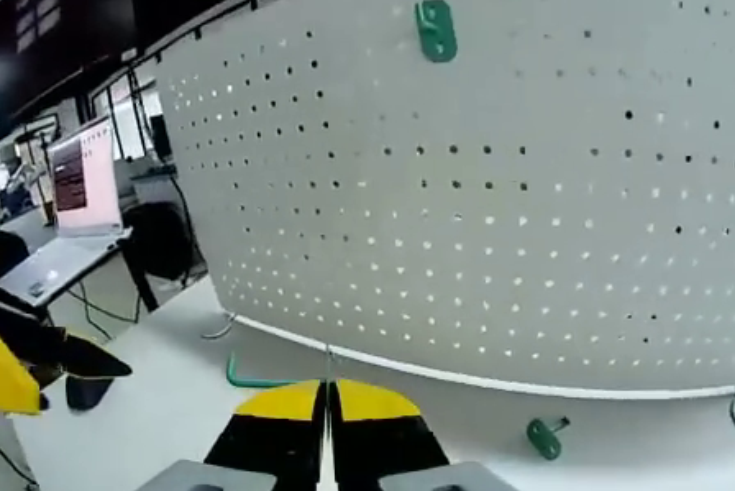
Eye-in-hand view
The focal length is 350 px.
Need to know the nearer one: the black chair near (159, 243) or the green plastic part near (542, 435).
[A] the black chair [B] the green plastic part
[B] the green plastic part
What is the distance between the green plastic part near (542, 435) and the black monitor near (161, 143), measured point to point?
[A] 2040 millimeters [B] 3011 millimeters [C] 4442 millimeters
[B] 3011 millimeters
